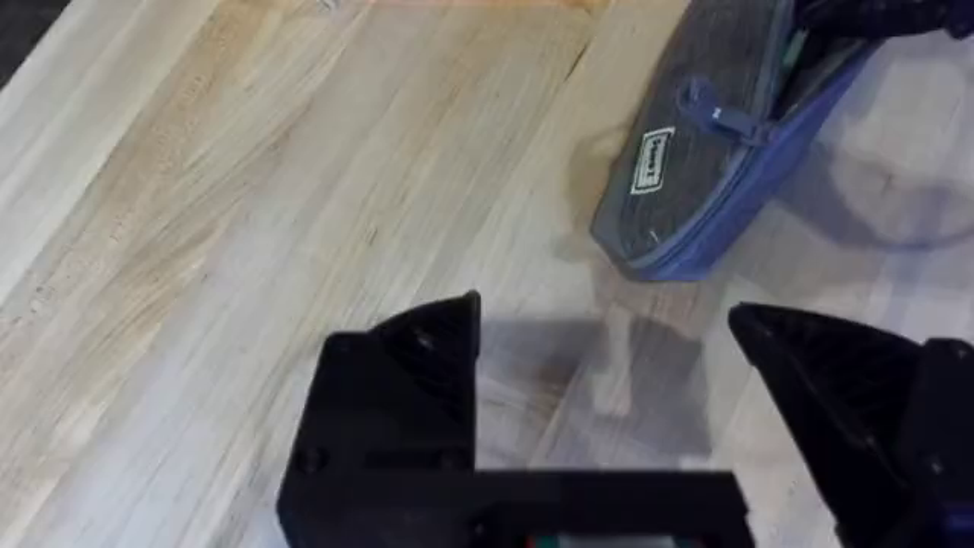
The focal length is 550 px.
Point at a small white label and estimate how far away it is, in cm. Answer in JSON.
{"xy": [650, 168], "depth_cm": 30.0}
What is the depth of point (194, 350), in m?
0.328
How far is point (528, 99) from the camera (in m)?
0.360
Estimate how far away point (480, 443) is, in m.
0.319
